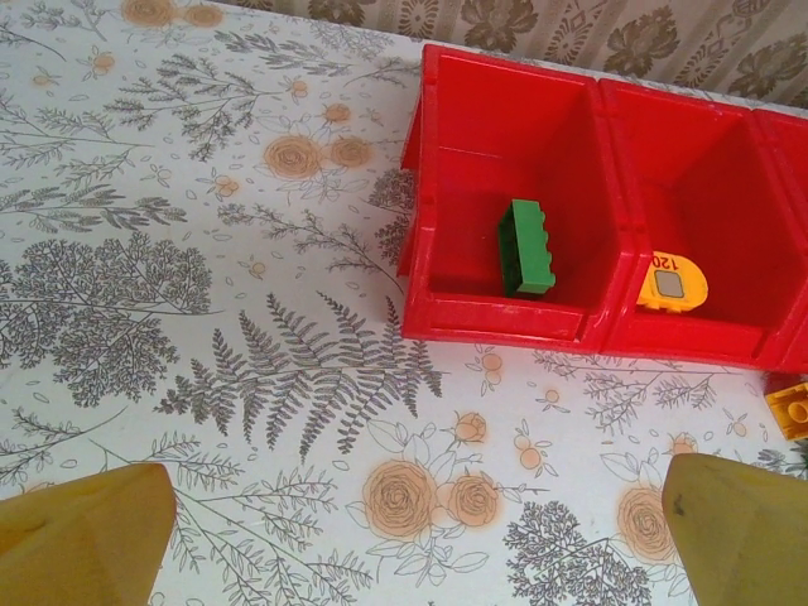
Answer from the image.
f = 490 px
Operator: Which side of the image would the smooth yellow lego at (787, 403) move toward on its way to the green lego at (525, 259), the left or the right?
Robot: left
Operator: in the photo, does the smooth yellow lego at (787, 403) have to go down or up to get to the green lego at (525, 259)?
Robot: up
